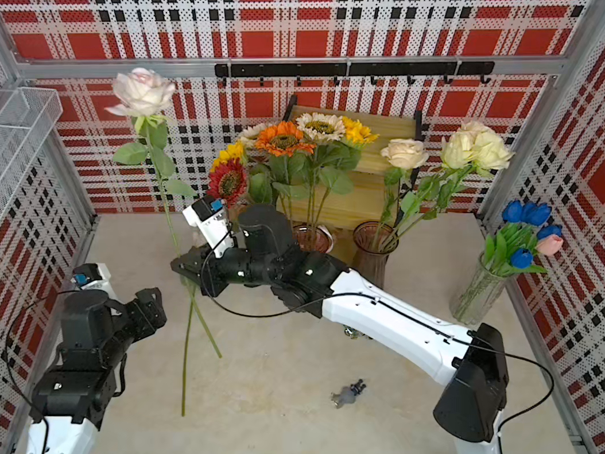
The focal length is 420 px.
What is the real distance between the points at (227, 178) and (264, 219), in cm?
18.3
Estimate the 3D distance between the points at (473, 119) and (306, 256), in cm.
72.5
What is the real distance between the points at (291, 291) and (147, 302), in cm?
25.8
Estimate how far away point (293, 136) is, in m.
0.770
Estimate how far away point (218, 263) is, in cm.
64.5
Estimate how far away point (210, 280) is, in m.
0.629
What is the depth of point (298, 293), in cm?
56.4
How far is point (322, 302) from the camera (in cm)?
55.7
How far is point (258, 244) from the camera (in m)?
0.575
